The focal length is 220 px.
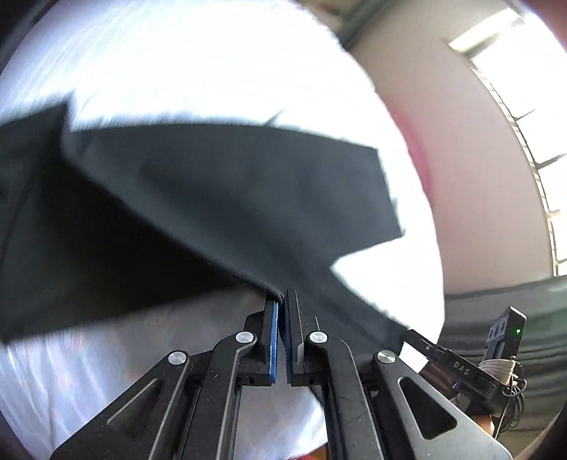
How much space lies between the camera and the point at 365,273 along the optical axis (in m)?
0.306

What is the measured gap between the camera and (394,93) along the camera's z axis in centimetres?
104.4

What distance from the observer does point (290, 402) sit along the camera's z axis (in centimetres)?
20.7

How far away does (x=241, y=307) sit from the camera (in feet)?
0.695

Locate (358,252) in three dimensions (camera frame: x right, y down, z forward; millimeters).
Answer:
(115, 19, 308)

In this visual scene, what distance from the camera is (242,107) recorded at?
0.275 meters

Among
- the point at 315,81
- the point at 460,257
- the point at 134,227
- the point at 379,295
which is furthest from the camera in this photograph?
the point at 460,257

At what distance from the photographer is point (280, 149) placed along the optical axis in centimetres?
28.2

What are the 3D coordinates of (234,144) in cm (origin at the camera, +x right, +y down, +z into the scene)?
(-5.8, -11.9, 25.0)

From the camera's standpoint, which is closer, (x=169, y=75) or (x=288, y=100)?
(x=169, y=75)

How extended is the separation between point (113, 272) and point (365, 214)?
0.351m

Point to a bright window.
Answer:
(532,105)

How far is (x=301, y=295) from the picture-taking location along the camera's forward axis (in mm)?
250

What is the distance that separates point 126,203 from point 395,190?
0.457m

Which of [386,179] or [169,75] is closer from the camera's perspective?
[169,75]

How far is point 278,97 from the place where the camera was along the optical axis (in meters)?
0.312

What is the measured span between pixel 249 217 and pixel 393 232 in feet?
0.891
